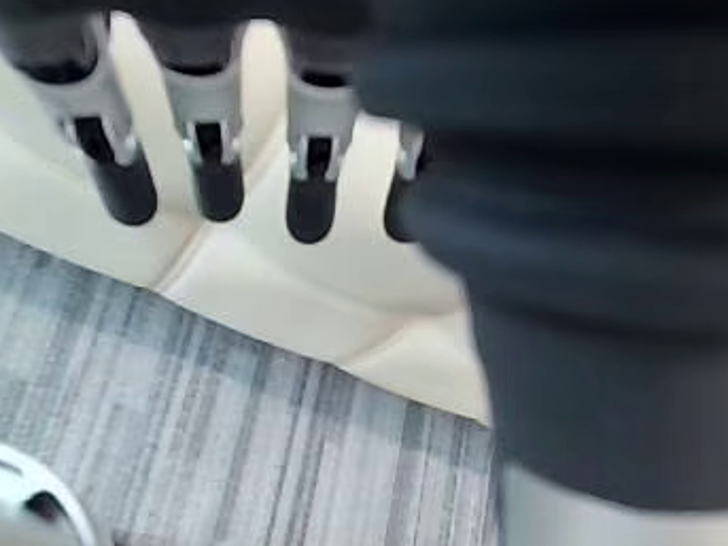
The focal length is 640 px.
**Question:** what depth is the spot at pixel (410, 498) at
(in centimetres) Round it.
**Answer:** 73 centimetres

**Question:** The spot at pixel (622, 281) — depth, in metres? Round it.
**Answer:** 0.05 metres

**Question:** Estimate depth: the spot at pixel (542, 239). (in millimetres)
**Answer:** 50 millimetres

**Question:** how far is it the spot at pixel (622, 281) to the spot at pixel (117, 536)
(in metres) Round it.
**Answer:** 0.61 metres

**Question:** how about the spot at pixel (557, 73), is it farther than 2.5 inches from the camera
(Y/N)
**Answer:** N

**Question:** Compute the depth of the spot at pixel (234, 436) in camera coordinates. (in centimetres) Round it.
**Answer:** 64 centimetres

